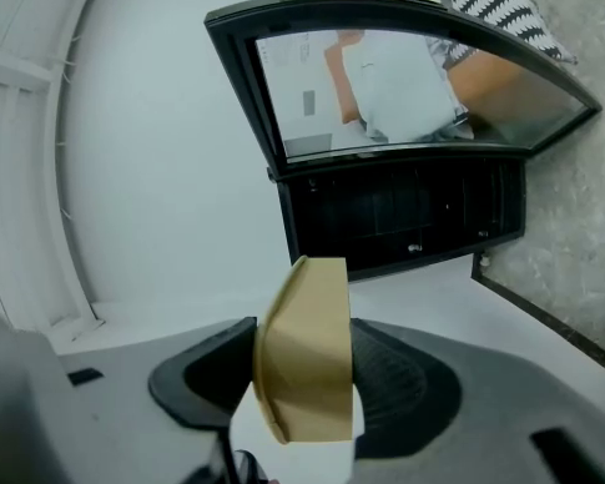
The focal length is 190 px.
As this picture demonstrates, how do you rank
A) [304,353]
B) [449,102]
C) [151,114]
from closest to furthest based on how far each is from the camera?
[304,353], [449,102], [151,114]

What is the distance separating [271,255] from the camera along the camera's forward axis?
0.900 meters

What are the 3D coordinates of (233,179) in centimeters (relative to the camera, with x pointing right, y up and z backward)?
(-32.4, 29.5, -82.8)

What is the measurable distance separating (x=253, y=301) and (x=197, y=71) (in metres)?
1.267

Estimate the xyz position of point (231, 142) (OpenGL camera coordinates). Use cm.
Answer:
(-33.7, 46.6, -78.9)

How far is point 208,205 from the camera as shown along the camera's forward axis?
85.7cm

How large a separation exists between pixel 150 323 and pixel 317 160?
4.758 feet

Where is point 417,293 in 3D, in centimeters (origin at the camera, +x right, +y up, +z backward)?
(57.0, -26.3, -84.3)

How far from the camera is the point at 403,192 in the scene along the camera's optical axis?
31.21 inches

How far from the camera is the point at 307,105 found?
0.286 meters

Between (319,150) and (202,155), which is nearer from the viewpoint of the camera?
(319,150)

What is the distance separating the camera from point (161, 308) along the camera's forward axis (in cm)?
100.6

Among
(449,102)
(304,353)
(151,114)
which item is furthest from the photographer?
(151,114)

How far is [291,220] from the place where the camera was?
1.801ft

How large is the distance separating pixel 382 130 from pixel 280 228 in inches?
23.10

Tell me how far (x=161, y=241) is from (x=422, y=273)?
4.574ft

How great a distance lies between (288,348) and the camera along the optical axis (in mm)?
90

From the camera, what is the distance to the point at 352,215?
82.9cm

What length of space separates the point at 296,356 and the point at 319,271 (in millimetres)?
54

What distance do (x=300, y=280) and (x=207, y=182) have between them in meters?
0.905

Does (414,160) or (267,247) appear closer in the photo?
(414,160)

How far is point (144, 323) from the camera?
103.3cm

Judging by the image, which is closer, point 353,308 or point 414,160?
point 414,160
